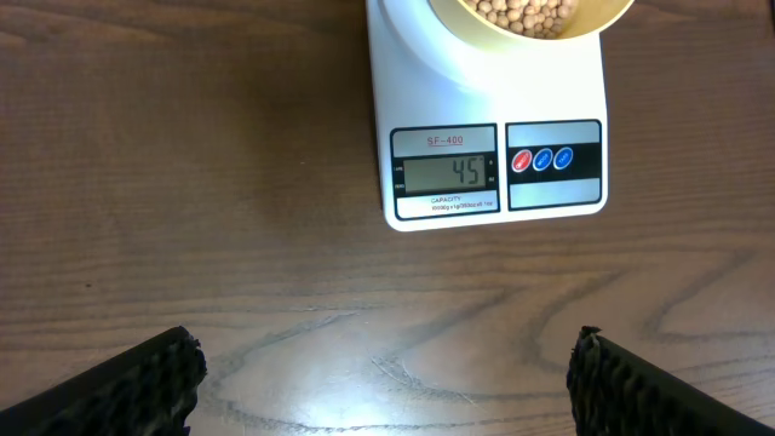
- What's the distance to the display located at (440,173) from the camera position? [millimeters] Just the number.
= 241
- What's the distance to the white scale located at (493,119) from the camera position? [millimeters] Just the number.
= 243
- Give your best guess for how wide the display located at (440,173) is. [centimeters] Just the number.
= 2.0
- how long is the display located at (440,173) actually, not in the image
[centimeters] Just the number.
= 5.1
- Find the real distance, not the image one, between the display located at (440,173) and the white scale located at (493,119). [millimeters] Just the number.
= 48
